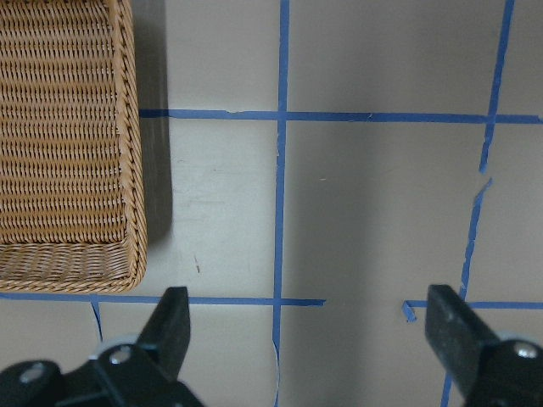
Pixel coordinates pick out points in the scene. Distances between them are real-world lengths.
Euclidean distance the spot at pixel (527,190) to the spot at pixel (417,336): 23.1 centimetres
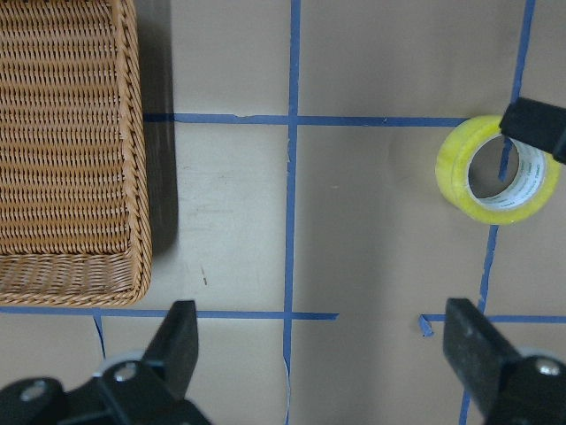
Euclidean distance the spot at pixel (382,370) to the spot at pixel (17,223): 47.6 centimetres
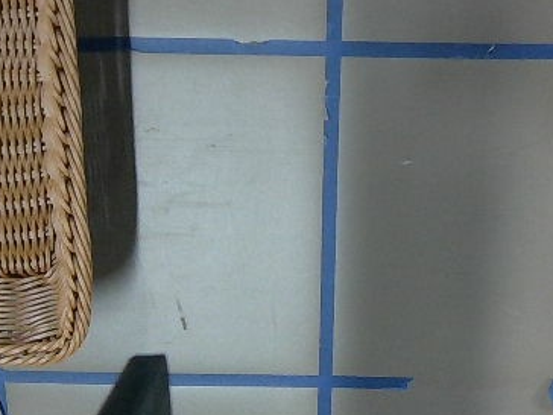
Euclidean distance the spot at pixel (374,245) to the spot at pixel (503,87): 13.6 centimetres
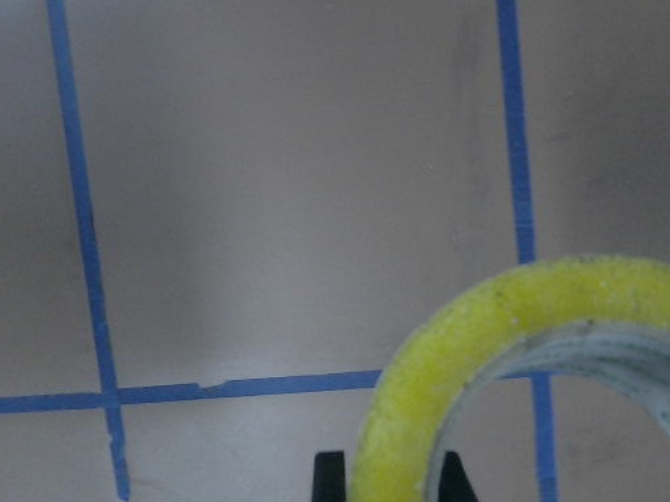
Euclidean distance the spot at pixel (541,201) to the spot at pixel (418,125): 7.6 centimetres
